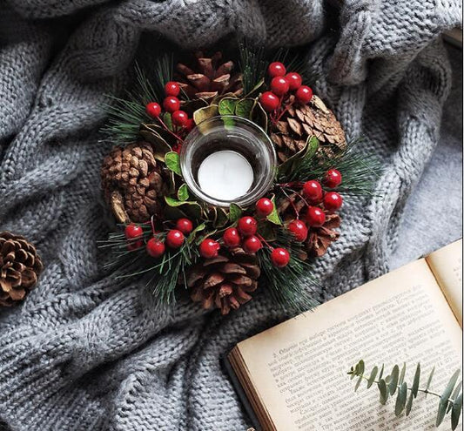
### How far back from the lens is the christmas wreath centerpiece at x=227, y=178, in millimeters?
776mm

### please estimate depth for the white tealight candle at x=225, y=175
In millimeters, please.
777mm

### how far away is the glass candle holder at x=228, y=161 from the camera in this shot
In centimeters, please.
78.3cm

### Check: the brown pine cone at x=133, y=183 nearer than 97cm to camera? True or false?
true

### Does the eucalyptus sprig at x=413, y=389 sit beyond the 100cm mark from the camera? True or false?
false

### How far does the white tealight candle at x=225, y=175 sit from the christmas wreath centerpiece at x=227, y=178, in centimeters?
0.3cm

